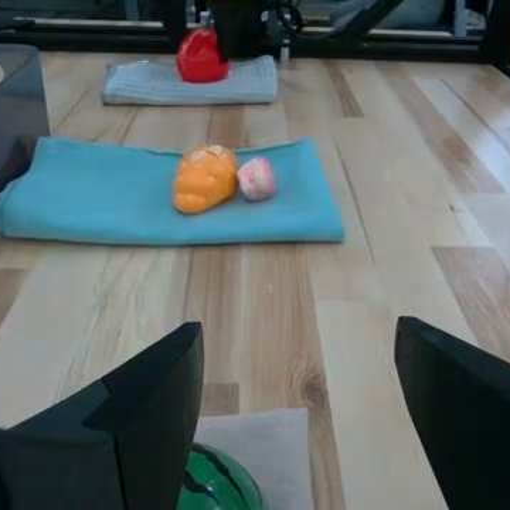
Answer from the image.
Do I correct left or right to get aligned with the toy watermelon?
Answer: Left.
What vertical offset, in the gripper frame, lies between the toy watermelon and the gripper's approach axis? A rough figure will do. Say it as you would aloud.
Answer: Four centimetres down.
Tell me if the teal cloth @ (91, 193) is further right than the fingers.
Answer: No.
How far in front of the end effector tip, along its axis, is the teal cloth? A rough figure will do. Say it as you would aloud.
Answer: Twenty-three centimetres.
